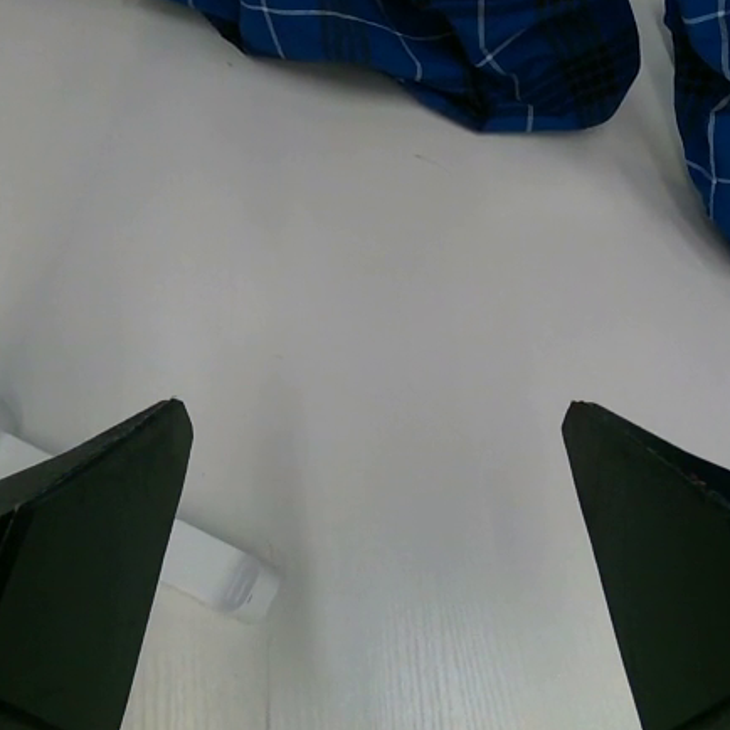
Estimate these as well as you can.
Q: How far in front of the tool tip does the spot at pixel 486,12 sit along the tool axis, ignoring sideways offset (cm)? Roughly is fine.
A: Approximately 37 cm
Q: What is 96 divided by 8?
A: 96 divided by 8 is 12.
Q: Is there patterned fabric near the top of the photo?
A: Yes, there is patterned fabric near the top.
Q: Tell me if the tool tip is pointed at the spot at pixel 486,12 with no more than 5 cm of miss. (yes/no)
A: No
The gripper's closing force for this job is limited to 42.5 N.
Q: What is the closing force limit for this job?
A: The closing force limit is 42.5 N.
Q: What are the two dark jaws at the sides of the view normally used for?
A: gripping and holding objects
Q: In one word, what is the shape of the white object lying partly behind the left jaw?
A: rectangular
